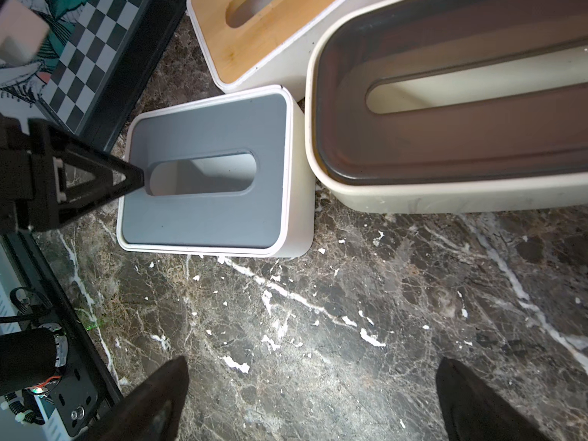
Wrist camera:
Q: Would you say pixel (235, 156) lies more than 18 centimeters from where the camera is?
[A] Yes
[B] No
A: A
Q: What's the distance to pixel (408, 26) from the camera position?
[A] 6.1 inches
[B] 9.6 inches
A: A
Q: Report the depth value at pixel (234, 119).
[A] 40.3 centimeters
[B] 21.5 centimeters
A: B
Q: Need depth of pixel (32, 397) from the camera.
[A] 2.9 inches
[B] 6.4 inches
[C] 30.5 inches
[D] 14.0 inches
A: D
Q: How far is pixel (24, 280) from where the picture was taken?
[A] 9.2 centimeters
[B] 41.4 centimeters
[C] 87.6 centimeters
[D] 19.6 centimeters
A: B
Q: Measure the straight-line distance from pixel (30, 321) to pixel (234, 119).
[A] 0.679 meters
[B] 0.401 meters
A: B
